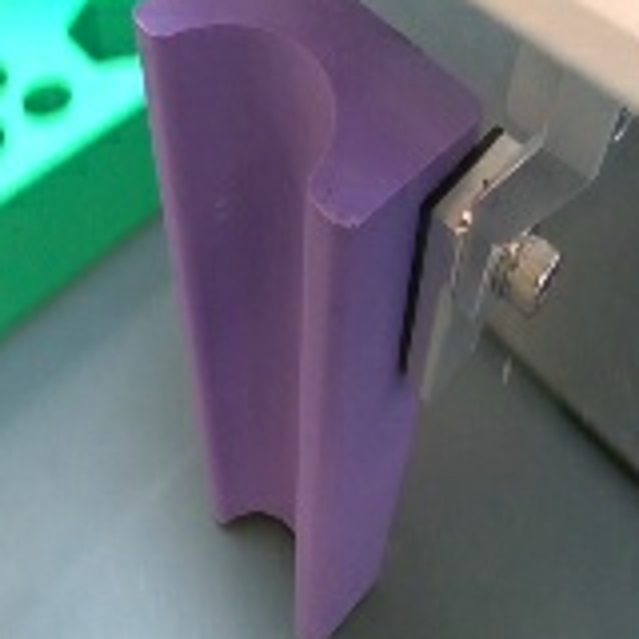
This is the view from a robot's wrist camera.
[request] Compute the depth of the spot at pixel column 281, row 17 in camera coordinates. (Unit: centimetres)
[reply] 12.2 centimetres
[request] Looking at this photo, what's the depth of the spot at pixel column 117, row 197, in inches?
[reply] 11.2 inches
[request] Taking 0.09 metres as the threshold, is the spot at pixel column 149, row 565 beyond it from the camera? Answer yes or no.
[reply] yes
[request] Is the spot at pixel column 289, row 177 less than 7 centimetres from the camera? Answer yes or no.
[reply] no
